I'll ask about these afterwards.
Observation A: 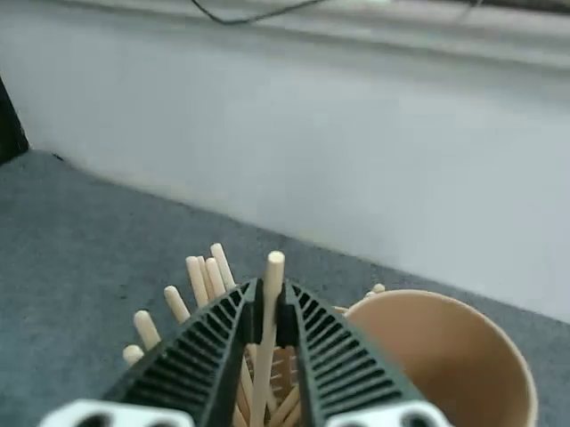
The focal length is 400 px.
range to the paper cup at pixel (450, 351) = 0.183 m.
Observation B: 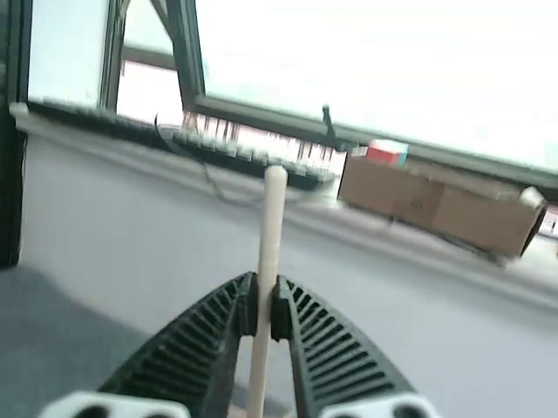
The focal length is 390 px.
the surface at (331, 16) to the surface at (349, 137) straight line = 0.219 m.
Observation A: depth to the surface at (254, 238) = 0.483 m.
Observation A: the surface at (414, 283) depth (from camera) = 0.433 m.
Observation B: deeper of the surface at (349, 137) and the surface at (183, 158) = The surface at (349, 137).
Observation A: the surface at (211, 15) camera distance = 0.323 m.
